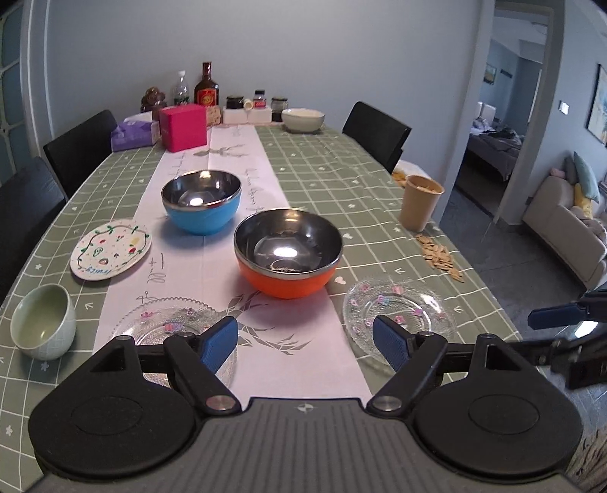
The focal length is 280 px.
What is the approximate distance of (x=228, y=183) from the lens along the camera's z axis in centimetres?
44.5

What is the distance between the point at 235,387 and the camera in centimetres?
24.7

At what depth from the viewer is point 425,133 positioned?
4.149 feet

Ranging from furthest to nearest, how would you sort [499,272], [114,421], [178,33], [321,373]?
[499,272]
[178,33]
[321,373]
[114,421]

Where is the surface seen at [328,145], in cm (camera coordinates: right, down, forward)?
(7.5, -32.8, 81.8)

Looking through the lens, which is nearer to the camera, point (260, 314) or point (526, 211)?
point (260, 314)

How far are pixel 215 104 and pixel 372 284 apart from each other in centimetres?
93.6

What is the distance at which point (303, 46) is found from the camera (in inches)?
35.41

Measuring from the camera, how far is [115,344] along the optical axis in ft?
0.253

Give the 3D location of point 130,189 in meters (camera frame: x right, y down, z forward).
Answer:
(-0.383, -0.142, 0.531)

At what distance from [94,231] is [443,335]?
55.7cm

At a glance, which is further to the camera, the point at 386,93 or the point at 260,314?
the point at 386,93

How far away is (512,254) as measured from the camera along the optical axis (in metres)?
1.743

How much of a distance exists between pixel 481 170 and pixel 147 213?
12.247ft

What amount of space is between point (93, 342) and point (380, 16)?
1.382 meters

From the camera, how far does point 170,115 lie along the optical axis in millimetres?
638

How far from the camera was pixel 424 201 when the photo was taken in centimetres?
45.3

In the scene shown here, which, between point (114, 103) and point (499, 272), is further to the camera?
point (499, 272)

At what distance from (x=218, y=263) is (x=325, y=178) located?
1.147 feet

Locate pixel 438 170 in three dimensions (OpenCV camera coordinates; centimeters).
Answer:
(75.6, -46.8, 142.3)

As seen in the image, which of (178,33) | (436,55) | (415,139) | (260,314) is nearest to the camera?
(260,314)

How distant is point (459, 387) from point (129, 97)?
1256mm

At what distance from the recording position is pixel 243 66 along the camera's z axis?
0.903 m
